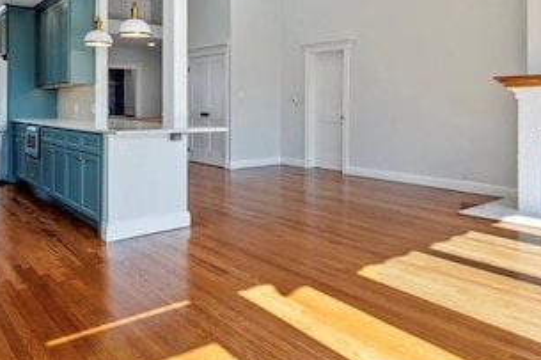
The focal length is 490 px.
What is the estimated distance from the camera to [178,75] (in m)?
4.34

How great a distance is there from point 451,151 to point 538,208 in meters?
1.43

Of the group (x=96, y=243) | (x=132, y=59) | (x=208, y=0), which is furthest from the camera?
(x=132, y=59)

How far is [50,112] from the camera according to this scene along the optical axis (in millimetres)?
7009

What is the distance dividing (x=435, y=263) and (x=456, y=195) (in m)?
2.67

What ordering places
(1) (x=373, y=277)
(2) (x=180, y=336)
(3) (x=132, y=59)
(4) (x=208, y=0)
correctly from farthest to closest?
(3) (x=132, y=59)
(4) (x=208, y=0)
(1) (x=373, y=277)
(2) (x=180, y=336)

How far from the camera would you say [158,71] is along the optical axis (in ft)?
43.1

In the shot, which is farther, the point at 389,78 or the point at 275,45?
the point at 275,45

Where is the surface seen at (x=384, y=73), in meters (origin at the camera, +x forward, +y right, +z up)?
(6.99, 1.61, 1.55)

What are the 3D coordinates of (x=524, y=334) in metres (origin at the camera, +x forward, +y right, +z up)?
(2.59, 1.22, -0.72)

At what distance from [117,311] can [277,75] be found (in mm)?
6411

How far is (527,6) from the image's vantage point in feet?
17.1

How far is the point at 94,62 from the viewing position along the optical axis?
5.81 metres

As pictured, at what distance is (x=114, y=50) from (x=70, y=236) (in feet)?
28.7

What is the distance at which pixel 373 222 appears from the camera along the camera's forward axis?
15.7 ft

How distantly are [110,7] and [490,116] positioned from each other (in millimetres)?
6814

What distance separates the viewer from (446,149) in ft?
21.1

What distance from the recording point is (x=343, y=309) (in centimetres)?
285

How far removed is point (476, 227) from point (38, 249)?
371cm

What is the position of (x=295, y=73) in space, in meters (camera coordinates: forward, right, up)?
(8.32, 0.41, 1.86)

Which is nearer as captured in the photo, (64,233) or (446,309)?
(446,309)

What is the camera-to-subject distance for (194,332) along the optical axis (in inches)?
100.0

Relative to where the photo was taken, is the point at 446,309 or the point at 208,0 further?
the point at 208,0
